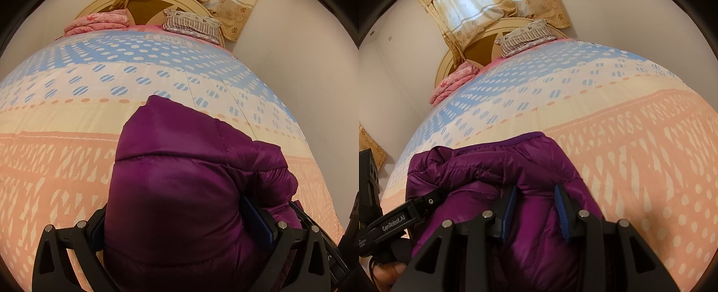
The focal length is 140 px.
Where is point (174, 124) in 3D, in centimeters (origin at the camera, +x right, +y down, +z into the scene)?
(-0.4, -1.9, 8.4)

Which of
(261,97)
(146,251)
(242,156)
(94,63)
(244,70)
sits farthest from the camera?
(244,70)

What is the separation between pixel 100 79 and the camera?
0.193 meters

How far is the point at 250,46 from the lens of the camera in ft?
3.731

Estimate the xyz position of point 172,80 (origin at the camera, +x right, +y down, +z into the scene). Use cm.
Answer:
(-1.7, -15.1, 24.9)

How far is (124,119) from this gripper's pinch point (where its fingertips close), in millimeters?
110

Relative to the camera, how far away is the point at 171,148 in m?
0.074

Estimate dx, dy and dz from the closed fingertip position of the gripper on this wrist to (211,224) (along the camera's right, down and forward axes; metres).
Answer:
(0.018, 0.005, -0.058)

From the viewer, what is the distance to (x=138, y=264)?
5.9 cm

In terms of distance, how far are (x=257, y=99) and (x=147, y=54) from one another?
0.344 metres

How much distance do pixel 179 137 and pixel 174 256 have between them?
0.227 ft

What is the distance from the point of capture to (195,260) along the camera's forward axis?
64 mm

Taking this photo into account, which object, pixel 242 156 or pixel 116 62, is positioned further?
pixel 116 62

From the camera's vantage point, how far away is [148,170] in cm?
6.8

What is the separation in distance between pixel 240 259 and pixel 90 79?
0.321m

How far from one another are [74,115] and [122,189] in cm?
14.9

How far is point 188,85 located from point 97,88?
0.175 m

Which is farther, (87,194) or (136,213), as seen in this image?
(87,194)

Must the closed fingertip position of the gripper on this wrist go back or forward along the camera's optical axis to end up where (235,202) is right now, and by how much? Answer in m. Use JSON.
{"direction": "back", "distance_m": 0.044}

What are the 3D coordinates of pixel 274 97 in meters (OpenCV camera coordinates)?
(0.394, -0.245, 0.449)

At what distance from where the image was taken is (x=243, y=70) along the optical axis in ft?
1.705

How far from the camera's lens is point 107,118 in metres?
0.152

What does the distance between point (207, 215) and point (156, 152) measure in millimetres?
45

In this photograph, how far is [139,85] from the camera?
209 mm

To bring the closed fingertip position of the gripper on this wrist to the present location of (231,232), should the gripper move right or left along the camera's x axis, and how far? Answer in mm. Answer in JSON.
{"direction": "right", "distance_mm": 33}

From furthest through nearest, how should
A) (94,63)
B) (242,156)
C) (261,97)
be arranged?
(261,97)
(94,63)
(242,156)

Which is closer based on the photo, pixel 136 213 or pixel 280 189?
pixel 136 213
